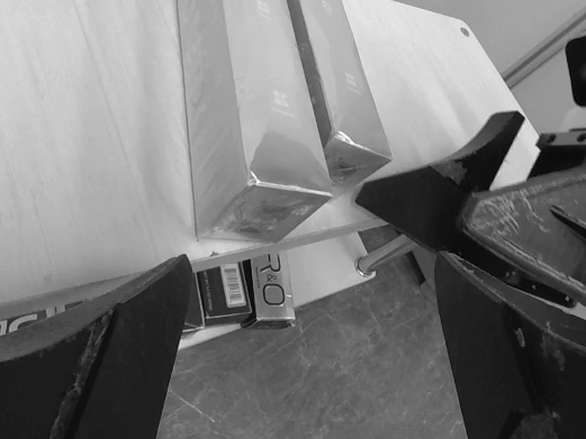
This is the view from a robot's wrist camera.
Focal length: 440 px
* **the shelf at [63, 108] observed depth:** 17.3 cm
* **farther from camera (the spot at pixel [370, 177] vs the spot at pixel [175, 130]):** The spot at pixel [370, 177]
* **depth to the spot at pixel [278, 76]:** 17.5 cm
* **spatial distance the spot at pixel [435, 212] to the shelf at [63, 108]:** 18.9 cm
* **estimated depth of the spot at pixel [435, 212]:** 24.7 cm
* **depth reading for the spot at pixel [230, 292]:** 45.2 cm
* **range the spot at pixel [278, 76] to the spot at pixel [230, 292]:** 31.1 cm
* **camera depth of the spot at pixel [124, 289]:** 11.5 cm
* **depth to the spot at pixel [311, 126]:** 17.2 cm
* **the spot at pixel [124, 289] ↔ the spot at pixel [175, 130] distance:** 10.0 cm
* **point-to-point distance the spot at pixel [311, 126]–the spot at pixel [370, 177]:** 8.8 cm
